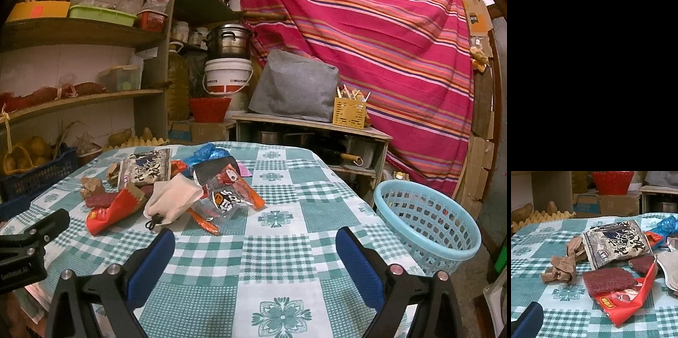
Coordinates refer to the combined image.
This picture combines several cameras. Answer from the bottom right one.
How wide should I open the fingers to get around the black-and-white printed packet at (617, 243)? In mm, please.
112 millimeters
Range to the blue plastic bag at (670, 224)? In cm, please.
It's 38.7 centimeters away.
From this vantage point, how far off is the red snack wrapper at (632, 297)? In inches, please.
Maybe 8.3 inches.
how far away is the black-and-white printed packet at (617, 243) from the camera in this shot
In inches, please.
About 13.0 inches.
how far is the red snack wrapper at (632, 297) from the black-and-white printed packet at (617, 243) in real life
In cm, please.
Estimated: 13.9 centimeters.
